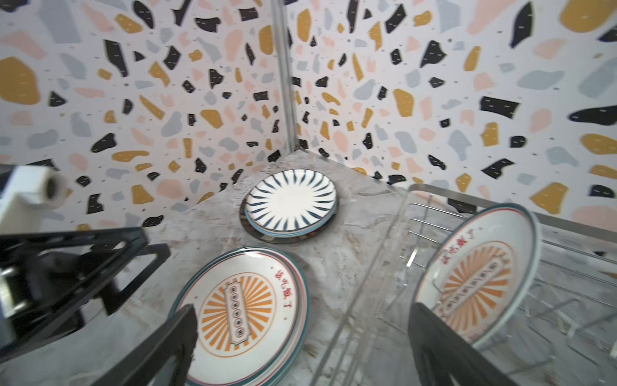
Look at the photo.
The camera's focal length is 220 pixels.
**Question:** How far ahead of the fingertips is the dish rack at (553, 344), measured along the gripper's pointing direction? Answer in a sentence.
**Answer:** In the gripper's forward direction, the gap from the tips to the dish rack measures 9.5 centimetres.

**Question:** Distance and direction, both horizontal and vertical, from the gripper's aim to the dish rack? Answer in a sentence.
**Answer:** The end effector points straight at the dish rack after shifting 31.6 centimetres to the right and 19.5 centimetres down.

